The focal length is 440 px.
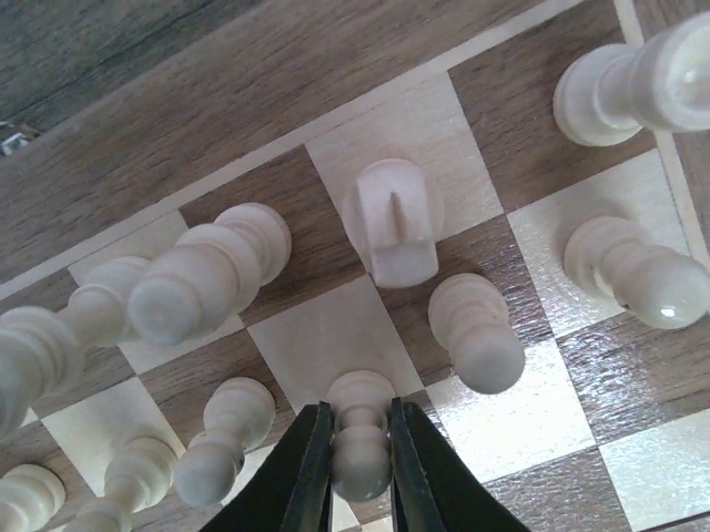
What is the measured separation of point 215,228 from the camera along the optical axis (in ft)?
0.223

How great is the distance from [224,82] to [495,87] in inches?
2.06

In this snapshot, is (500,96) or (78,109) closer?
(500,96)

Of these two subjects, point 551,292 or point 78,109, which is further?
point 78,109

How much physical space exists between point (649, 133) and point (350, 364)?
0.251 feet

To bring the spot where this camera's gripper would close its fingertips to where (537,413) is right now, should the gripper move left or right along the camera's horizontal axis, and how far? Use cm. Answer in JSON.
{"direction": "right", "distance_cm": 4.0}

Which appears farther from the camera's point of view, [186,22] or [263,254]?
[186,22]

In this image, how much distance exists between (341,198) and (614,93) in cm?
5.0

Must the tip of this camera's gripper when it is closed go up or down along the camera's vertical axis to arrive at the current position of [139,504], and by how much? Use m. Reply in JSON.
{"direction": "down", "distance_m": 0.019}

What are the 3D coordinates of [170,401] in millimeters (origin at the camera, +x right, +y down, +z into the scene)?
(-46, 32, 105)

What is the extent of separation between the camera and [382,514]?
0.110 meters

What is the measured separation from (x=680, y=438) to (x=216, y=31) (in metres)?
0.133

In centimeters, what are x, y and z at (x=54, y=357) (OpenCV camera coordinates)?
(-4.6, 1.3, 6.5)

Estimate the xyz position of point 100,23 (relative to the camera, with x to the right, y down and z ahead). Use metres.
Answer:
(-0.064, -0.061, 0.106)

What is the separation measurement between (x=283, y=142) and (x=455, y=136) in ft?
0.112

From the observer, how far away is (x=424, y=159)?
86 millimetres

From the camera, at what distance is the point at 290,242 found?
0.091m

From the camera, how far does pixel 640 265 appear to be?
0.068 metres

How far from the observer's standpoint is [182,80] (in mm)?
85

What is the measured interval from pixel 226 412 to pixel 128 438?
36 millimetres

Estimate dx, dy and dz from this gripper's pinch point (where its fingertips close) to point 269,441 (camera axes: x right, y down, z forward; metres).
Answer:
(-0.023, 0.008, 0.011)

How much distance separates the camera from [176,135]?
0.088 metres

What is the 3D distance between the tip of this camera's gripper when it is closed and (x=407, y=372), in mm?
16

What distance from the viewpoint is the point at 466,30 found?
79 millimetres

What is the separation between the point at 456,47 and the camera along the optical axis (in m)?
0.080
